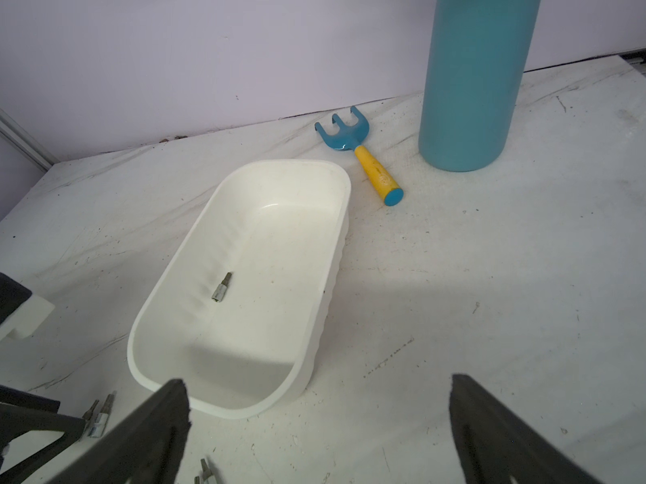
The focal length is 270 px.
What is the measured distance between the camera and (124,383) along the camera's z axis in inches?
11.01

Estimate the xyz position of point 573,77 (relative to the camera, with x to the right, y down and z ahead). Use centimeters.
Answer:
(35.7, -22.0, 39.3)

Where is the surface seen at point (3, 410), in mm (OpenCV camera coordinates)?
(-223, 110, 185)

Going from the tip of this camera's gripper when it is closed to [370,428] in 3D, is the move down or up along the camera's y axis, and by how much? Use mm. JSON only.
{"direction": "down", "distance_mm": 87}

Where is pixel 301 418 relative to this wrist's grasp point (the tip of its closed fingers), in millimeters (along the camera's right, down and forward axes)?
(-16, 89, 132)

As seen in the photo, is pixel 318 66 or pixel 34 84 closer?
pixel 318 66

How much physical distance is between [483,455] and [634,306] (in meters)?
0.250

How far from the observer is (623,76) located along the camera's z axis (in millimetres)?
372

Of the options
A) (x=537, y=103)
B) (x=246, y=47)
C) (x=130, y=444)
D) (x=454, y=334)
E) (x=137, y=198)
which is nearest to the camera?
(x=130, y=444)

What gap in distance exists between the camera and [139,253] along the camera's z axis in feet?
1.275

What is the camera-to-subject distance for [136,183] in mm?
498

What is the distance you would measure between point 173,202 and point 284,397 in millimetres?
372

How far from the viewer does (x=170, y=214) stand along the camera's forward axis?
0.423 m

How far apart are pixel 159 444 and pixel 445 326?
22.9 centimetres

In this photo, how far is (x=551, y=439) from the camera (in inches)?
7.54

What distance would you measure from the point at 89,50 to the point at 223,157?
0.899 feet

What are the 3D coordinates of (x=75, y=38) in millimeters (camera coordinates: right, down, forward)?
(-411, -315, 431)

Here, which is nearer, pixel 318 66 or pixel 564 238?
pixel 564 238

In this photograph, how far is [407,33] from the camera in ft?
1.285

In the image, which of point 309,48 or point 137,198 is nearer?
point 309,48

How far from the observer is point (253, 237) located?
35.1 centimetres

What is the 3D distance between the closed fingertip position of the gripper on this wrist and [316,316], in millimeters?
109

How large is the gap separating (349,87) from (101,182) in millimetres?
514

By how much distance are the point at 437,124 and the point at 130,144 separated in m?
0.629

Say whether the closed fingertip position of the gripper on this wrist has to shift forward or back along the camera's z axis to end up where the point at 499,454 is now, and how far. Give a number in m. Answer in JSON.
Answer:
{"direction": "back", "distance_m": 0.023}

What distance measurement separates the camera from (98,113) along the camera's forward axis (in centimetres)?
53.5

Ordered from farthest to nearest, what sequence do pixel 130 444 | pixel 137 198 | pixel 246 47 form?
pixel 137 198
pixel 246 47
pixel 130 444
